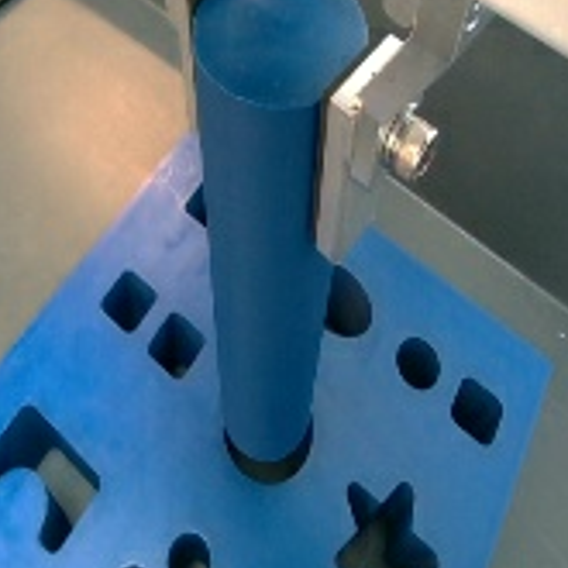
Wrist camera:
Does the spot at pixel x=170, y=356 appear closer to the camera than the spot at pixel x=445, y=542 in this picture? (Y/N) N.
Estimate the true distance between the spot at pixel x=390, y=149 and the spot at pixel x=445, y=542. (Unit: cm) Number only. 18.0
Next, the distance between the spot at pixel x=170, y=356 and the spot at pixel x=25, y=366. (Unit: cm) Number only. 7.5
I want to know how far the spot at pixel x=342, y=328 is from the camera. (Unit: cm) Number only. 33.2
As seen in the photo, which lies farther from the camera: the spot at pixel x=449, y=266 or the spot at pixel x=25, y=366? spot at pixel x=449, y=266
